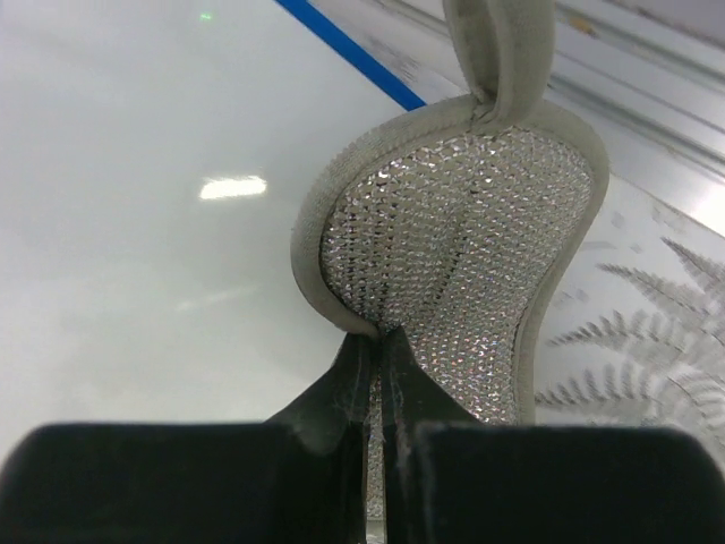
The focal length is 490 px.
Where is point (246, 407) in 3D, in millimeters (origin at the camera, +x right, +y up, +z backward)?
(-55, -64, -233)

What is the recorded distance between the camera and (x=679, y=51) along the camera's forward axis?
0.745 feet

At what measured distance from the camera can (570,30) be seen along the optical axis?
0.253 metres

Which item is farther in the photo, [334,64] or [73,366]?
[73,366]

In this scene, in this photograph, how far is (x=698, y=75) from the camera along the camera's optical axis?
0.221 m

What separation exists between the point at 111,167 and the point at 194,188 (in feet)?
0.087

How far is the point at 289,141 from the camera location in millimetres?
164

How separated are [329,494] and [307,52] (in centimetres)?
13.5

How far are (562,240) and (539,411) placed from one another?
5.41 inches

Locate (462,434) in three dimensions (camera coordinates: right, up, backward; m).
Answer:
(0.007, -0.011, -0.034)

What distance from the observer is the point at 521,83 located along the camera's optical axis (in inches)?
3.68

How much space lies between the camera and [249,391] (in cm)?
22.7

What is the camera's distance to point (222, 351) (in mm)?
212

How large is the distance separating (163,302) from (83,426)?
0.557ft

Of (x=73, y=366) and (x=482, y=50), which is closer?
(x=482, y=50)

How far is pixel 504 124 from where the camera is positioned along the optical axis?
0.321 ft

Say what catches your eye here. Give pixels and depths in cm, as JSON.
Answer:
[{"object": "metal rail", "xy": [710, 125], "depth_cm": 21.0}]

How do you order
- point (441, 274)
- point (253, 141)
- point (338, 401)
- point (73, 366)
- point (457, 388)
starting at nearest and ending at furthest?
point (338, 401), point (441, 274), point (457, 388), point (253, 141), point (73, 366)
